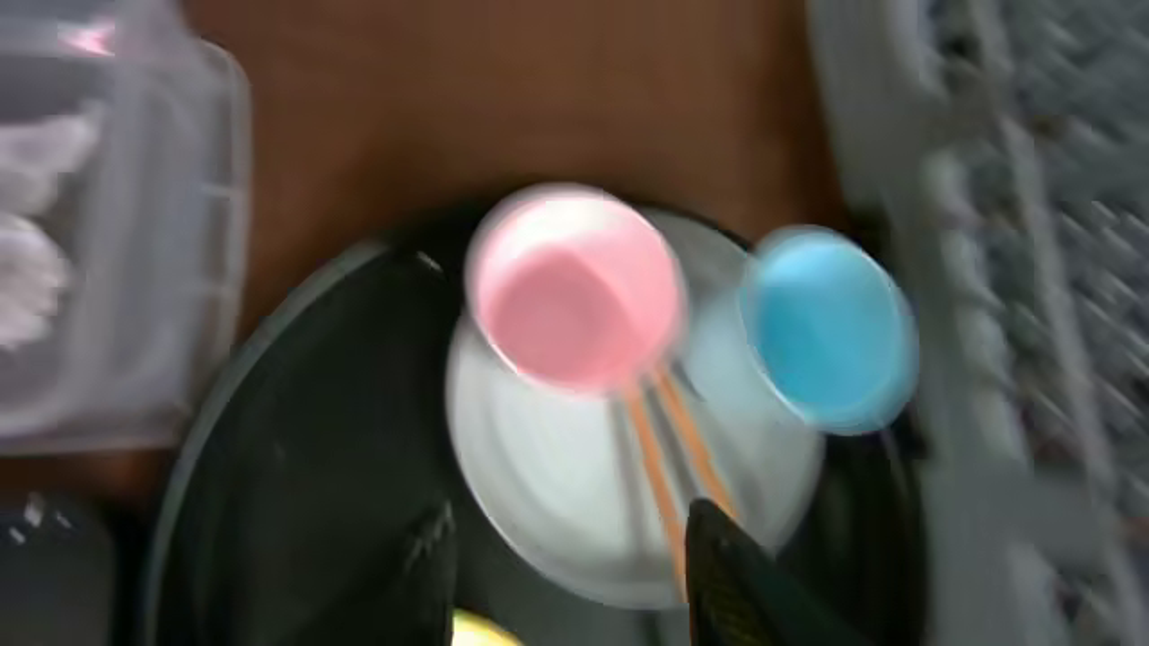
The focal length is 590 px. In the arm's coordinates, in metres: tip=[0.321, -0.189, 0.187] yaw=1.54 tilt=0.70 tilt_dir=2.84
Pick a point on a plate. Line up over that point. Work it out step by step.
Plate: pixel (575, 494)
Going straight down, the gripper lands at: (486, 477)
Error right in the image ≈ 0.044 m
Error up in the image ≈ -0.009 m
Image right, in the arm's axes = (cos(yaw), sin(yaw)) = (cos(1.54), sin(1.54)) = (0.031, 1.000)
Image up, in the arm's axes = (-sin(yaw), cos(yaw)) = (-1.000, 0.031)
Move = error right × image right + error up × image up = 0.044 × (0.031, 1.000) + (-0.009) × (-1.000, 0.031) = (0.010, 0.044) m
Target = tip + move = (0.321, -0.189) + (0.010, 0.044) = (0.331, -0.145) m
Length of the move = √(0.010² + 0.044²) = 0.045 m
Lined up before the move (within 0.02 m)? 0.045 ≥ 0.02, so no
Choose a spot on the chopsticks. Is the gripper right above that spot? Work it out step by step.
Chopsticks: pixel (656, 471)
Going straight down, the gripper lands at: (486, 477)
Error right in the image ≈ 0.085 m
Error up in the image ≈ 0.003 m
Image right, in the arm's axes = (cos(yaw), sin(yaw)) = (cos(1.54), sin(1.54)) = (0.031, 1.000)
Image up, in the arm's axes = (-sin(yaw), cos(yaw)) = (-1.000, 0.031)
Move = error right × image right + error up × image up = 0.085 × (0.031, 1.000) + 0.003 × (-1.000, 0.031) = (0.000, 0.085) m
Target = tip + move = (0.321, -0.189) + (0.000, 0.085) = (0.321, -0.104) m
Length of the move = √(0.000² + 0.085²) = 0.085 m
Lined up (within 0.02 m)? 0.085 ≥ 0.02, so no
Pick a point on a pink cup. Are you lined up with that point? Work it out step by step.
Pink cup: pixel (575, 289)
Going straight down, the gripper lands at: (486, 477)
Error right in the image ≈ 0.026 m
Error up in the image ≈ 0.074 m
Image right, in the arm's axes = (cos(yaw), sin(yaw)) = (cos(1.54), sin(1.54)) = (0.031, 1.000)
Image up, in the arm's axes = (-sin(yaw), cos(yaw)) = (-1.000, 0.031)
Move = error right × image right + error up × image up = 0.026 × (0.031, 1.000) + 0.074 × (-1.000, 0.031) = (-0.073, 0.028) m
Target = tip + move = (0.321, -0.189) + (-0.073, 0.028) = (0.248, -0.161) m
Length of the move = √((-0.073)² + 0.028²) = 0.078 m
Lined up (within 0.02 m)? 0.078 ≥ 0.02, so no
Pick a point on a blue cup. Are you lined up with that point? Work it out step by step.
Blue cup: pixel (826, 327)
Going straight down, the gripper lands at: (486, 477)
Error right in the image ≈ 0.136 m
Error up in the image ≈ 0.065 m
Image right, in the arm's axes = (cos(yaw), sin(yaw)) = (cos(1.54), sin(1.54)) = (0.031, 1.000)
Image up, in the arm's axes = (-sin(yaw), cos(yaw)) = (-1.000, 0.031)
Move = error right × image right + error up × image up = 0.136 × (0.031, 1.000) + 0.065 × (-1.000, 0.031) = (-0.061, 0.138) m
Target = tip + move = (0.321, -0.189) + (-0.061, 0.138) = (0.260, -0.051) m
Length of the move = √((-0.061)² + 0.138²) = 0.151 m
Lined up (within 0.02 m)? 0.151 ≥ 0.02, so no
